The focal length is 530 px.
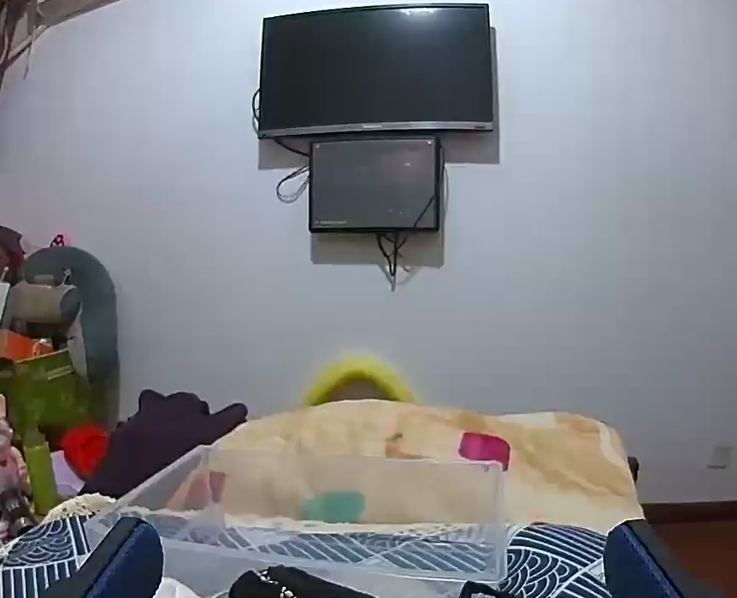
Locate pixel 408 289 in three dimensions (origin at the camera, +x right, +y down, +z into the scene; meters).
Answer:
(0.121, -0.031, 1.627)

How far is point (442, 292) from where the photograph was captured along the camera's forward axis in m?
1.609

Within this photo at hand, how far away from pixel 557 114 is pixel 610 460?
112.5 centimetres

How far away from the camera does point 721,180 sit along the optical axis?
4.680ft

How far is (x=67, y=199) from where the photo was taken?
1.799 meters

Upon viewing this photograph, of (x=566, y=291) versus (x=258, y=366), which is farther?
(x=258, y=366)

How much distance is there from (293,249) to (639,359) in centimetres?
115.4

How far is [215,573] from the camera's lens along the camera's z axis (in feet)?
0.844

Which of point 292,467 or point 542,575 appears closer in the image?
point 542,575

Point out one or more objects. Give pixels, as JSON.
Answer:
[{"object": "bin", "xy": [344, 523]}]

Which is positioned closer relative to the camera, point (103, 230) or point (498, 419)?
point (498, 419)

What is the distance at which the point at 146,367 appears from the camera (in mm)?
1791

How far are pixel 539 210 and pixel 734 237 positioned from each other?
0.686 m

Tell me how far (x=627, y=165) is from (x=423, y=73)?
681 mm

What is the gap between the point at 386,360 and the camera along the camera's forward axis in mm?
1654

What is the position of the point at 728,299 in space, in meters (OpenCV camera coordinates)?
(1.173, -0.043, 1.452)

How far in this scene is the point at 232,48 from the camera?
165.7cm

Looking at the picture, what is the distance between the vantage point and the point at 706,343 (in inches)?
58.12
